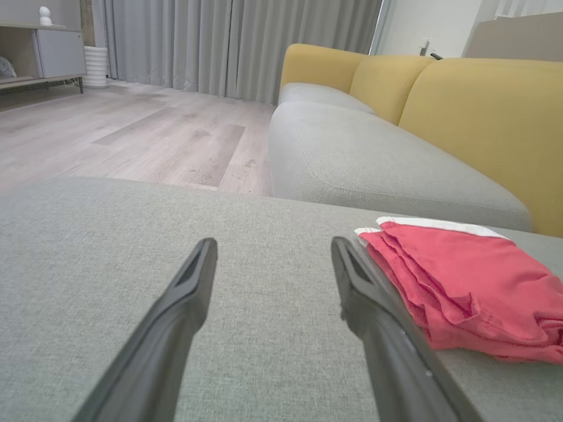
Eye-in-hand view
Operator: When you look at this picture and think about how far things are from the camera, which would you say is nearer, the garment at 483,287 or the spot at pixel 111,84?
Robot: the garment at 483,287
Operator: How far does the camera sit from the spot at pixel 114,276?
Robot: 0.212 m.
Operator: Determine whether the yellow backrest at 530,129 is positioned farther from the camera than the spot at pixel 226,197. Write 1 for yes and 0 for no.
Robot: 1
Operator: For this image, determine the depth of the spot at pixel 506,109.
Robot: It's 0.859 m away.
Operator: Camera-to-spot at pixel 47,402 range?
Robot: Estimated at 0.132 m.
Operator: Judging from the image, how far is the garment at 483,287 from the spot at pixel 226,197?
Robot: I'd say 0.291 m.
